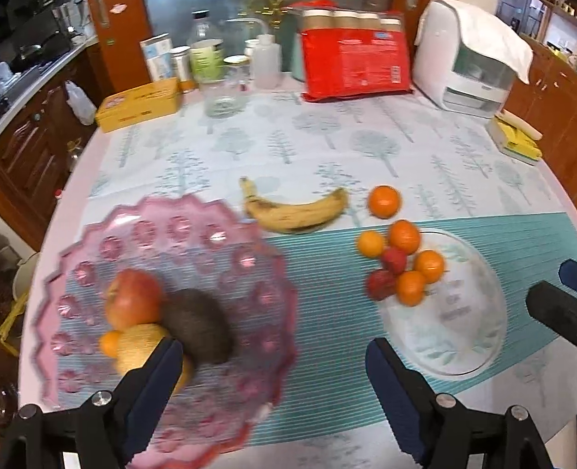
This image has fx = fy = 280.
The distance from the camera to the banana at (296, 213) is 33.3 centimeters.
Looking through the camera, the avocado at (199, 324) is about 22.8 centimeters away.
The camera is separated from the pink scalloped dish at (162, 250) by 30.1 centimeters.
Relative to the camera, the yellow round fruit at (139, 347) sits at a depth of 19.2 centimeters.
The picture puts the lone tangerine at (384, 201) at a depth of 35.2 centimeters.
